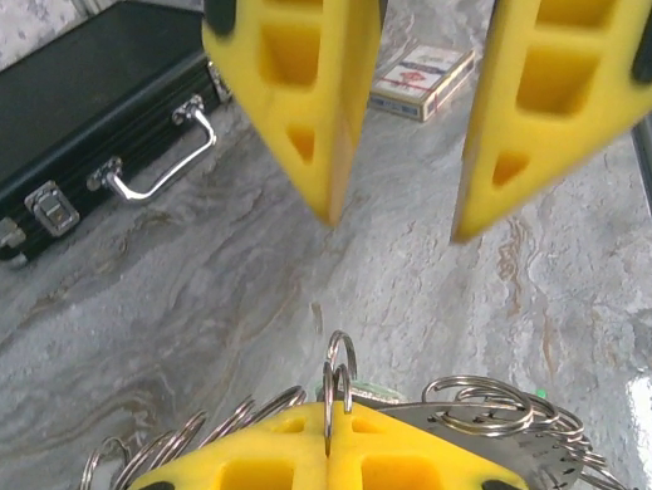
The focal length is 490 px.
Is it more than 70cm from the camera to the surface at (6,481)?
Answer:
No.
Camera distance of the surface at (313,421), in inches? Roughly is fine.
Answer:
That's 3in.
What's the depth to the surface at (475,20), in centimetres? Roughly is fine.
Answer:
50cm or so.
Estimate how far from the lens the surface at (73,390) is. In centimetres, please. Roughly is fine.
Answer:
Depth: 30cm.
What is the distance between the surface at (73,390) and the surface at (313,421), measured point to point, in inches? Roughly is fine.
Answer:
I'd say 11in.
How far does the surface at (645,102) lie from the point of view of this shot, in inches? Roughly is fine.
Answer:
About 3in from the camera.
